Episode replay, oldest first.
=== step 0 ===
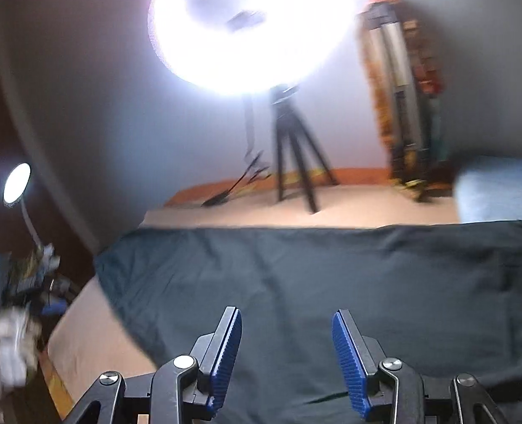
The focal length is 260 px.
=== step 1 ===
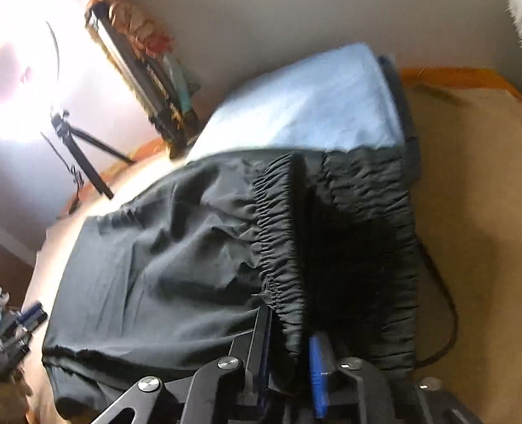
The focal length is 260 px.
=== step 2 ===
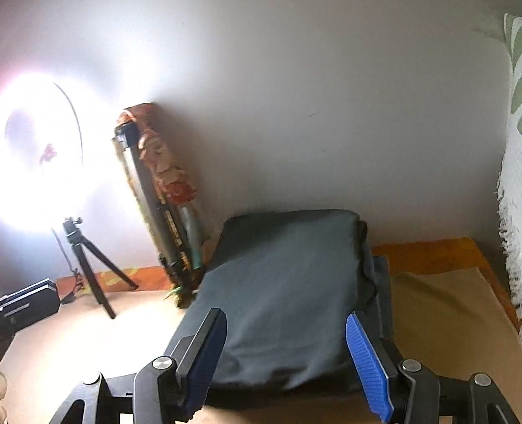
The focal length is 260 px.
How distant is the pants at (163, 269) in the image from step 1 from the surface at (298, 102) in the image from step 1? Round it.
Approx. 0.19m
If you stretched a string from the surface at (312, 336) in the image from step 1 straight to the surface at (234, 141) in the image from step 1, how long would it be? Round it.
Approx. 0.22m
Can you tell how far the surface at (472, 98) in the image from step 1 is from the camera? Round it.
Approx. 0.21m
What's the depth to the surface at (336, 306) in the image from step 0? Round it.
Approx. 0.23m
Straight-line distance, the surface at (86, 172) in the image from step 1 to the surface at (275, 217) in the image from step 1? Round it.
Approx. 0.44m
